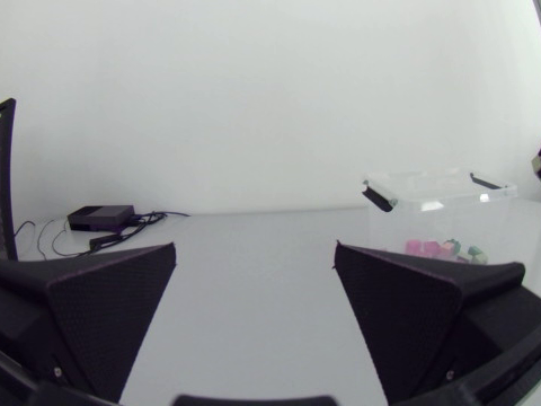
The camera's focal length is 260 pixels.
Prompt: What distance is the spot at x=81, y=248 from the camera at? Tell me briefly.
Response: Somewhere near 576 mm.

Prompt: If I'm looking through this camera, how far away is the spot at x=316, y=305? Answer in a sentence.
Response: It's 386 mm away.

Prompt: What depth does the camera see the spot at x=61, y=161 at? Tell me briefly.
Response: 775 mm from the camera.

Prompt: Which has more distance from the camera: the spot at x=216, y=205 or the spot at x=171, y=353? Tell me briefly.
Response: Looks like the spot at x=216, y=205.

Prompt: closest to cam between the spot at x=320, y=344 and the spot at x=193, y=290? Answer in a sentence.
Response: It's the spot at x=320, y=344.

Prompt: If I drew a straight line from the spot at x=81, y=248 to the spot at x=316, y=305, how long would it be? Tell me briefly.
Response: Roughly 636 mm.

